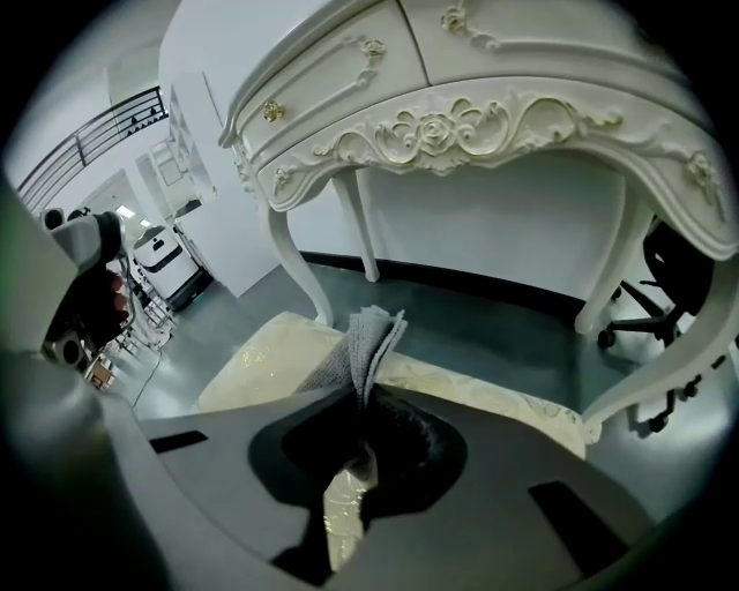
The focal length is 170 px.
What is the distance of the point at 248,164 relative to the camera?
30.3cm

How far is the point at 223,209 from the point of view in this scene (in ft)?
3.28

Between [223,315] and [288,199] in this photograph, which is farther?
[223,315]

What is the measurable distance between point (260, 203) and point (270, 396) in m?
0.46

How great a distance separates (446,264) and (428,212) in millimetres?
225

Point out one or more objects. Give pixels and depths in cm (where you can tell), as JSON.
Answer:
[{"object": "office chair", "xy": [677, 271]}, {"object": "seat", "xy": [260, 363], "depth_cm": 15.3}, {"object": "cloth", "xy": [371, 342]}]

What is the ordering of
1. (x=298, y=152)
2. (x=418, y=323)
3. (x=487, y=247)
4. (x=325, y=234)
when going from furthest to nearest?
1. (x=325, y=234)
2. (x=418, y=323)
3. (x=487, y=247)
4. (x=298, y=152)

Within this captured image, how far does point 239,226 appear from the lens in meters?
1.13

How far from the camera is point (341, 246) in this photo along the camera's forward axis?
99.1cm

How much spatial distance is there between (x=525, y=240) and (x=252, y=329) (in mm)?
1402

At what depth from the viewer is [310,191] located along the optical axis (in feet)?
0.85

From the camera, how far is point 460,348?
0.56 metres

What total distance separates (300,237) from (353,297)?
652 mm

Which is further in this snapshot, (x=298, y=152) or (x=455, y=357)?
(x=455, y=357)

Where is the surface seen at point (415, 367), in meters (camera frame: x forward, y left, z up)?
(0.119, -0.035, -0.050)

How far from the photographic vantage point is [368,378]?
0.09 meters

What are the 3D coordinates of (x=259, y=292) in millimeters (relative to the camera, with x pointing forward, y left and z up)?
(1243, 844, 47)

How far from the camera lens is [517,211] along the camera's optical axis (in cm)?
39.4
